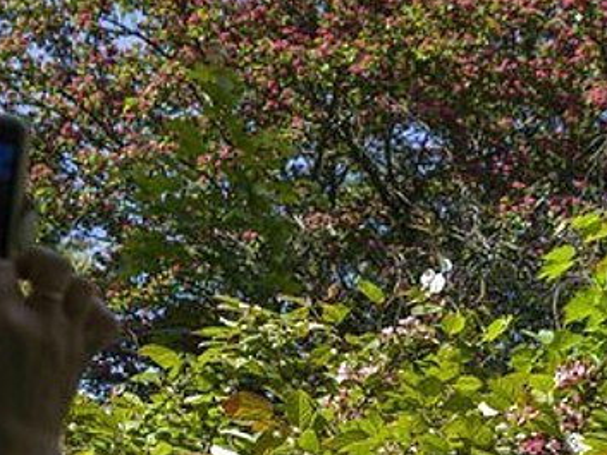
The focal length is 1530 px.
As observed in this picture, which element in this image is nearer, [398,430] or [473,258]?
[398,430]

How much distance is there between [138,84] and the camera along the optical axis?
31.2ft

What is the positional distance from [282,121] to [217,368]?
5381mm

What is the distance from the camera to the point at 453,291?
6454 millimetres

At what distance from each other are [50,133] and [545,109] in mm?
3098

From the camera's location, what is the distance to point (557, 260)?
322cm

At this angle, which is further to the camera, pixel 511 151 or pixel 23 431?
pixel 511 151

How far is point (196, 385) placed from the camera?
3.52m

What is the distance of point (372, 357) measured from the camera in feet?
11.3

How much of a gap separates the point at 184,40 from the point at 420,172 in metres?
1.67

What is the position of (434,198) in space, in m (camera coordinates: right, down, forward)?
(0.81, -0.18, 9.52)

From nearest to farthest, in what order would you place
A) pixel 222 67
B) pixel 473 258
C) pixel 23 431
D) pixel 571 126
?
pixel 23 431, pixel 222 67, pixel 473 258, pixel 571 126

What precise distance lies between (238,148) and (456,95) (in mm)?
5845

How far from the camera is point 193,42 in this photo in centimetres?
921

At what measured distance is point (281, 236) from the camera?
370 cm

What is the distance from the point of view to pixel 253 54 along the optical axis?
29.3ft

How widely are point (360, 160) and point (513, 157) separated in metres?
0.93

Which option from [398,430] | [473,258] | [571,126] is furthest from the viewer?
[571,126]

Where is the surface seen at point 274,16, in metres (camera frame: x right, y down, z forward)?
(-0.18, -1.27, 9.18)

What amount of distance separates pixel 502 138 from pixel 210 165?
5.84 m

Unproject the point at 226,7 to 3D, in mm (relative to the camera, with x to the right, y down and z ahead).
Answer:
(-473, -1343, 9333)

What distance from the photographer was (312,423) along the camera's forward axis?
9.68ft

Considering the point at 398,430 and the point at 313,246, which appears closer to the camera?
the point at 398,430
